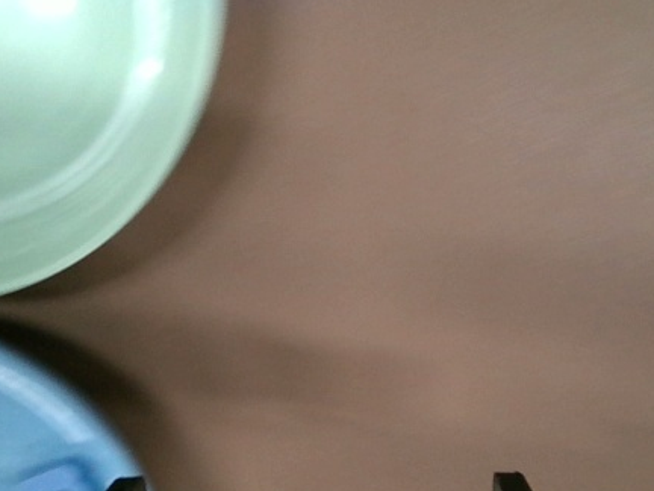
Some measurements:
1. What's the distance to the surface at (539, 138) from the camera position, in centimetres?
about 20.3 cm
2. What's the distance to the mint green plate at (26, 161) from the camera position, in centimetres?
about 21.2 cm
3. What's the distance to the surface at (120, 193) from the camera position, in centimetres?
about 19.7 cm
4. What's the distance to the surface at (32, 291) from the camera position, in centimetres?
about 22.3 cm
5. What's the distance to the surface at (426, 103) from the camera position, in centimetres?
about 20.3 cm
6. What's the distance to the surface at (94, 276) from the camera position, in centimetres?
about 22.1 cm
